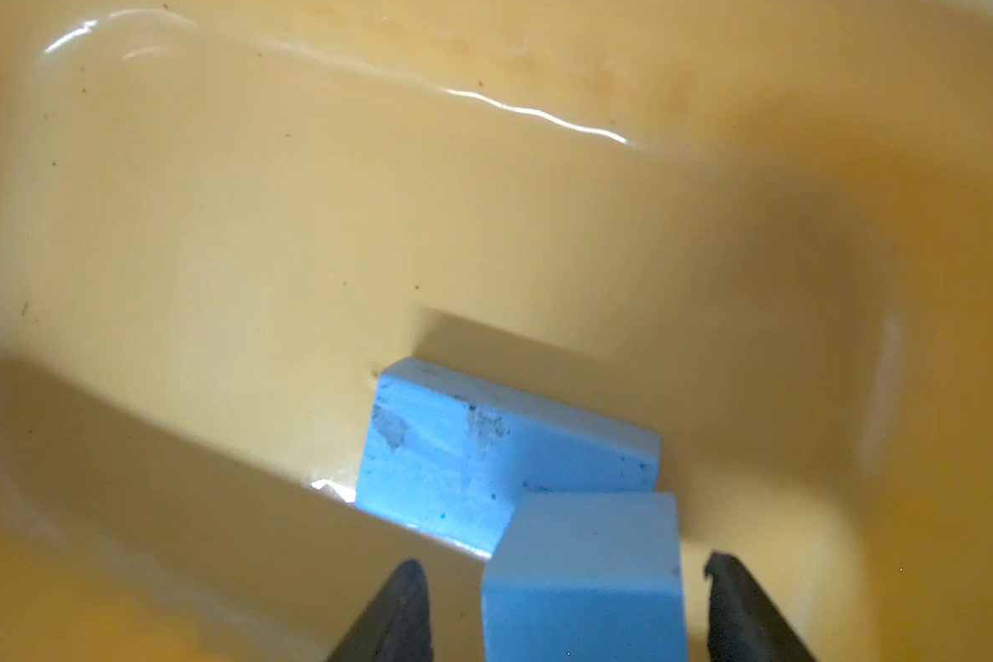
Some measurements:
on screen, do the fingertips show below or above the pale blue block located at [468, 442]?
below
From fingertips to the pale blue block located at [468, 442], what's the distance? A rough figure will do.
3 centimetres
